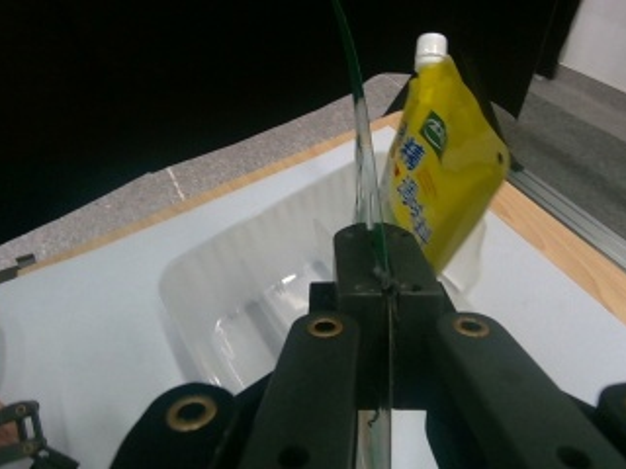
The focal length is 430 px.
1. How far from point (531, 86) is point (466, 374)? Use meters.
1.92
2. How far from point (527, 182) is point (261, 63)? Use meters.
0.90
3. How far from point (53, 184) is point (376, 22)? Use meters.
1.17
